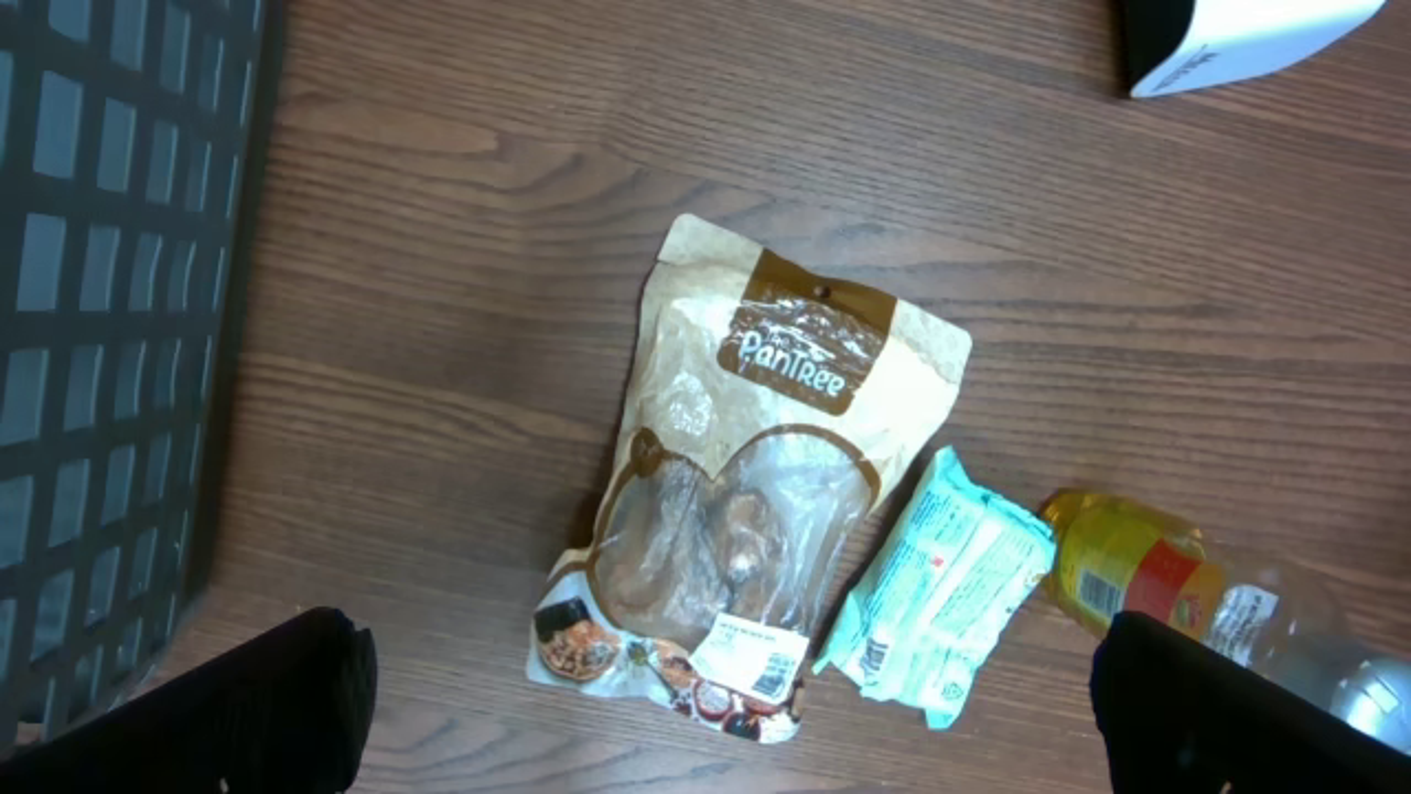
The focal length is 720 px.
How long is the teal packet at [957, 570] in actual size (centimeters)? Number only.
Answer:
11.6
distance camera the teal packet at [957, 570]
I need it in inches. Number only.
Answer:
13.3
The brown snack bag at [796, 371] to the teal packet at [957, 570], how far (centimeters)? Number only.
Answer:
12.1
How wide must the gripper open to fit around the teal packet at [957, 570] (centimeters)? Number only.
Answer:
7.0
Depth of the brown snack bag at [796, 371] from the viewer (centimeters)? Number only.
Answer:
33.7
